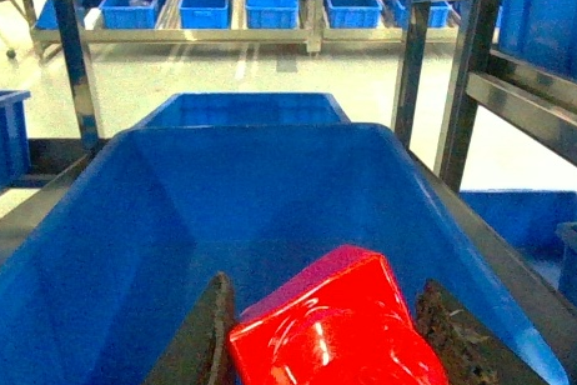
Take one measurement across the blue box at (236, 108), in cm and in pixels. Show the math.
Physical size ≈ 33.0 cm
Opposite edges: (154, 110), (340, 107)
Size in pixels = √((340 - 154)² + (110 - 107)²) = 186 px
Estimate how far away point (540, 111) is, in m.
0.724
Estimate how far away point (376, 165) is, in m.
0.602
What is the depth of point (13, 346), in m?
0.319
